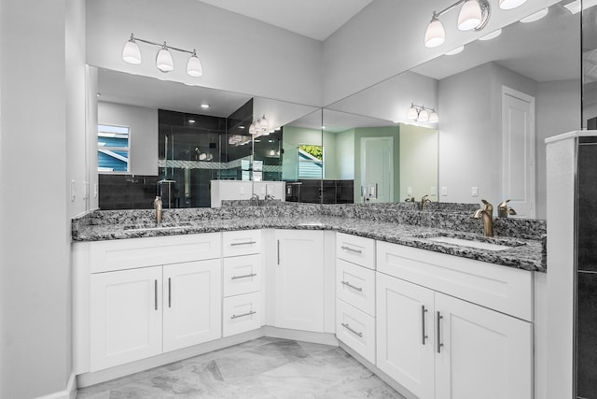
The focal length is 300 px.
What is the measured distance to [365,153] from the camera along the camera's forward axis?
2.77 metres

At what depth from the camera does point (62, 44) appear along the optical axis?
1.55m

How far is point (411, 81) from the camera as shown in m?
2.25

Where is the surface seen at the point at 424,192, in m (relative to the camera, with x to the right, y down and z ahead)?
(0.92, -0.05, 2.19)

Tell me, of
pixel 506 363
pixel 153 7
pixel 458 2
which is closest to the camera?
pixel 506 363

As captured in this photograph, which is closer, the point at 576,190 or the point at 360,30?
the point at 576,190

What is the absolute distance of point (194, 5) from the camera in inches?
103

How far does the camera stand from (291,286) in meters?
2.33

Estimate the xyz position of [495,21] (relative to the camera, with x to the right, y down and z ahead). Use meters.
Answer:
(1.10, -0.99, 1.69)

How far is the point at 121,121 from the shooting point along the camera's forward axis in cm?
233

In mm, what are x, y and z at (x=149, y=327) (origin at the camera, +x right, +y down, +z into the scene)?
(-940, 807, 1905)

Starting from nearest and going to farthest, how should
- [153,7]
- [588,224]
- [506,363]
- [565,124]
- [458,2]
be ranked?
[588,224] → [506,363] → [565,124] → [458,2] → [153,7]

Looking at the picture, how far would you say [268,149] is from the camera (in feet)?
10.0

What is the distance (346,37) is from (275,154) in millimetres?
1325

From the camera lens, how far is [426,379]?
147cm

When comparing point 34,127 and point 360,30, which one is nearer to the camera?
point 34,127

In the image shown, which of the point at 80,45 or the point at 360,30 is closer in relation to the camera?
the point at 80,45

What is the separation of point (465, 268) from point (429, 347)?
451 mm

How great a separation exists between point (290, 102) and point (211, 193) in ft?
4.15

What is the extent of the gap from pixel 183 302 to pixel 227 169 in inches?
48.7

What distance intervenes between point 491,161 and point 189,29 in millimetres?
2535

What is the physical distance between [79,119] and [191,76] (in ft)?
3.23

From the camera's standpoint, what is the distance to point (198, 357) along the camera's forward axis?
2.12 metres
